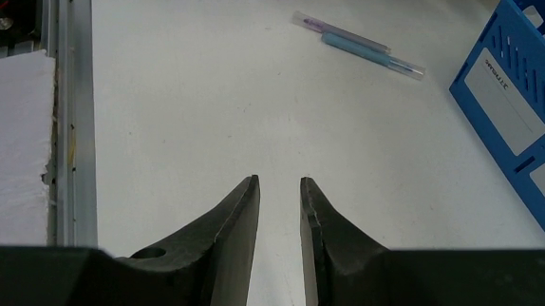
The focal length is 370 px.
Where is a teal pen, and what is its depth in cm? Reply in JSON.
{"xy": [387, 61], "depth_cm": 40.0}
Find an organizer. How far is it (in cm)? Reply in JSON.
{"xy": [525, 86], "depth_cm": 28.7}
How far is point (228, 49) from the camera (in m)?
0.422
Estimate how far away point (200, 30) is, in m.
0.435
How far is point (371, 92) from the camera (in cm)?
39.2
